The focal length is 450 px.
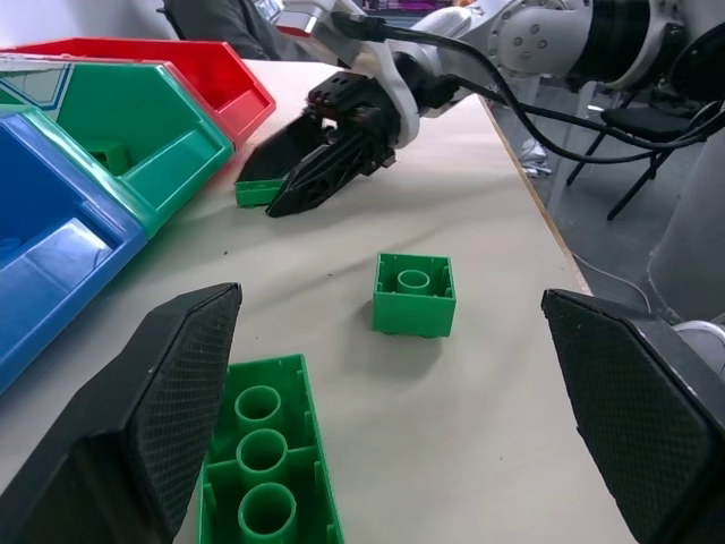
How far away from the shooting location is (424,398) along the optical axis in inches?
6.19

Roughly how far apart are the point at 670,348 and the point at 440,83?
25.6 centimetres

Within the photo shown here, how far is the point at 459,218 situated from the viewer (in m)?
0.266

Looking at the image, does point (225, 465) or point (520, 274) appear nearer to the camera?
point (225, 465)

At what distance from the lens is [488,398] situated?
0.158 metres

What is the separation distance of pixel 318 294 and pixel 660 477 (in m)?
0.157

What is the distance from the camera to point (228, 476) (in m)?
0.111

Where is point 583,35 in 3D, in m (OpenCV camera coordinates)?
(0.133, -0.142, 0.265)

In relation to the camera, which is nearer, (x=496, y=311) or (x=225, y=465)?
(x=225, y=465)

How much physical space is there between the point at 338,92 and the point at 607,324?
0.232m

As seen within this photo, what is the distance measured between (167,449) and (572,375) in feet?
0.246

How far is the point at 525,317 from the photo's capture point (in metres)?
0.194

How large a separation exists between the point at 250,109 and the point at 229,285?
10.61 inches

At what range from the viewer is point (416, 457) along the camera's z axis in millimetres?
137

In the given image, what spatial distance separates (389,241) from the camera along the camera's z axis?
24.1 cm

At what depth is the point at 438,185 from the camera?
0.304 metres

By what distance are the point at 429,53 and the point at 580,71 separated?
97 mm

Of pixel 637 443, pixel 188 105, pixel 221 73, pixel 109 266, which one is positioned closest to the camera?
pixel 637 443

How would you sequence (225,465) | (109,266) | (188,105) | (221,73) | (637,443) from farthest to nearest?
(221,73), (188,105), (109,266), (225,465), (637,443)

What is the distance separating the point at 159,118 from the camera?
264 mm

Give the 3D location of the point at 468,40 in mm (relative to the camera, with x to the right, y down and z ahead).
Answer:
(66, -144, 275)

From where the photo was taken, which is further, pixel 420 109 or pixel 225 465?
pixel 420 109

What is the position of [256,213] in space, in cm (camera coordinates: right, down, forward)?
(-6.2, -3.5, 26.5)
